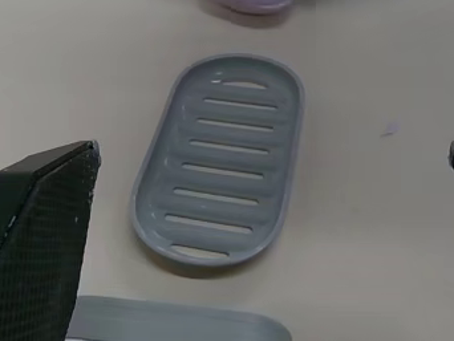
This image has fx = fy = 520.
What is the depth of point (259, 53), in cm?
25.2
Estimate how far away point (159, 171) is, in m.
0.200
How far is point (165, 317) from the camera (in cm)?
12.5
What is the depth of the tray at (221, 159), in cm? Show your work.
Real span ≈ 5.7 cm
Edges: (152, 142), (292, 177)
Span in pixels = sqrt((292 - 152)^2 + (177 - 142)^2) = 144 px
Depth = focal length * real span / span in pixels = 520 * 5.7 / 144 = 20.6 cm
